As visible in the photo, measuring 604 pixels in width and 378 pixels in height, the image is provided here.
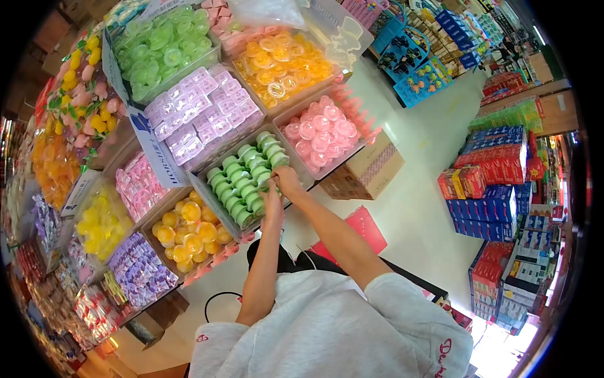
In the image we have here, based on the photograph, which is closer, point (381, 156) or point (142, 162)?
point (142, 162)

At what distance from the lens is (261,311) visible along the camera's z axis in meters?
0.37

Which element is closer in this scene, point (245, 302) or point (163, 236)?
point (245, 302)

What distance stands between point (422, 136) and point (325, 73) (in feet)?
5.46

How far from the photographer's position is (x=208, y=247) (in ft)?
1.97

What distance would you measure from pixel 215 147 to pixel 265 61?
30.6 centimetres

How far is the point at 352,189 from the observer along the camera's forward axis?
977mm

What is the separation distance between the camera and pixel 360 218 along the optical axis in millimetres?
1499

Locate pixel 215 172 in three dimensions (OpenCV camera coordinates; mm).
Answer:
(-251, -51, 617)

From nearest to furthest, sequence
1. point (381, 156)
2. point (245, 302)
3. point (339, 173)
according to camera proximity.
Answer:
point (245, 302), point (381, 156), point (339, 173)

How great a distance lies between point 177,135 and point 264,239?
38.2 centimetres

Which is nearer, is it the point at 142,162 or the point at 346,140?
the point at 142,162

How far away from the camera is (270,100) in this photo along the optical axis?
1.781 ft

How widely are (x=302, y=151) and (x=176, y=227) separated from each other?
20.83 inches

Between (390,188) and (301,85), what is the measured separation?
173.6cm

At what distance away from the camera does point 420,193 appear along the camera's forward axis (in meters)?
1.80

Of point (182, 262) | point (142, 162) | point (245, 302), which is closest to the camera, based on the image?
point (245, 302)

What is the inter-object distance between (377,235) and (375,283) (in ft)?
4.41

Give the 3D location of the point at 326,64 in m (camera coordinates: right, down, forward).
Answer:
(0.121, -0.417, 0.558)

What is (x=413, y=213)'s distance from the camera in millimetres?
1851

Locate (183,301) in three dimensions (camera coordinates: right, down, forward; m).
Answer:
(-0.865, 0.917, 1.190)

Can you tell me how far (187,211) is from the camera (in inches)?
21.83

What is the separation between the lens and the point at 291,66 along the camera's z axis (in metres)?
0.55
